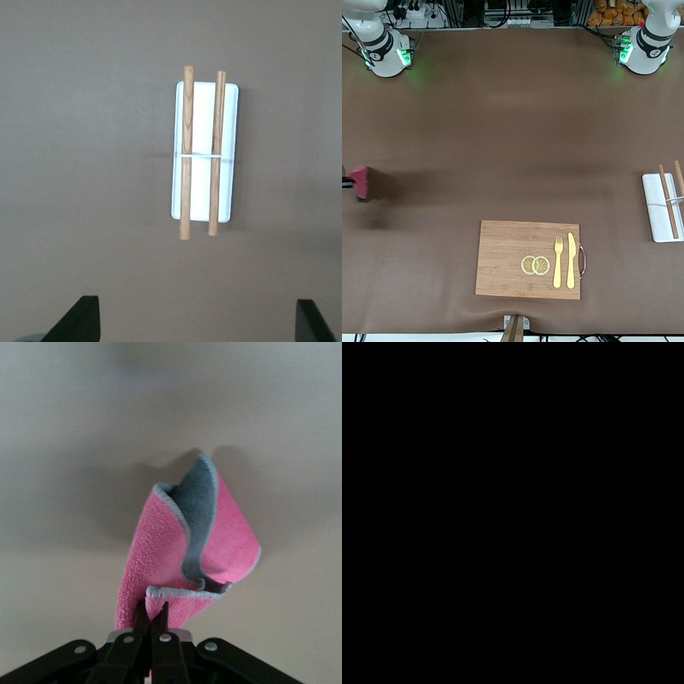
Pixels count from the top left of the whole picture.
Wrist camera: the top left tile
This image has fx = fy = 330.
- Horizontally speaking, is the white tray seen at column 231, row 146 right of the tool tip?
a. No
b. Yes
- b. Yes
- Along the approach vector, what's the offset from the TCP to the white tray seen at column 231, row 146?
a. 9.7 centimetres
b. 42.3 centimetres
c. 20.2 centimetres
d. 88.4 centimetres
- b. 42.3 centimetres
